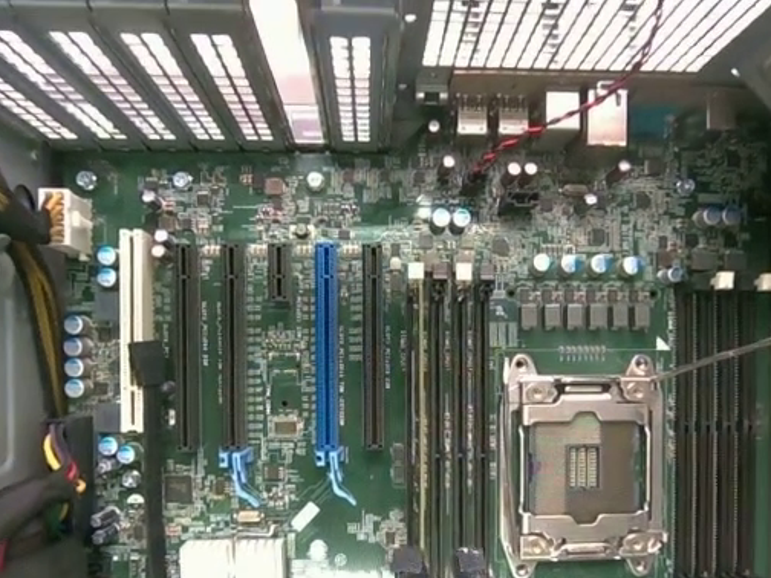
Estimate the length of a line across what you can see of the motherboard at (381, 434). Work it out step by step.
True size ≈ 30.6 cm
Endpoints: (98, 450), (769, 413)
Size in the image = √((769 − 98)² + (450 − 413)²) = 672 px
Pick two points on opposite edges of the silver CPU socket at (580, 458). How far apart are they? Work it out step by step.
True size ≈ 8.3 cm
Endpoints: (580, 376), (582, 559)
Size in the image = √((582 − 580)² + (559 − 376)²) = 183 px
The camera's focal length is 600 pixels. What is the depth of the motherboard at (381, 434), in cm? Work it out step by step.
Distance = focal length × true size ÷ size in the image = 600 × 30.6 ÷ 672 = 27.3 cm
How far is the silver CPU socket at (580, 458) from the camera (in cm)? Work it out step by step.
Distance = focal length × true size ÷ size in the image = 600 × 8.3 ÷ 183 = 27.2 cm
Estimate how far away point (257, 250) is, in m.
0.269
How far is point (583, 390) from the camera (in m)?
0.275
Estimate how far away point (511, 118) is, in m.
0.259
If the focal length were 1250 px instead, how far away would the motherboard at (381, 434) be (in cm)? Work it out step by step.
Distance = focal length × true size ÷ size in the image = 1250 × 30.6 ÷ 672 = 56.9 cm
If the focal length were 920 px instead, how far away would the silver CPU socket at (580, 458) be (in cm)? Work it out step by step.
Distance = focal length × true size ÷ size in the image = 920 × 8.3 ÷ 183 = 41.7 cm
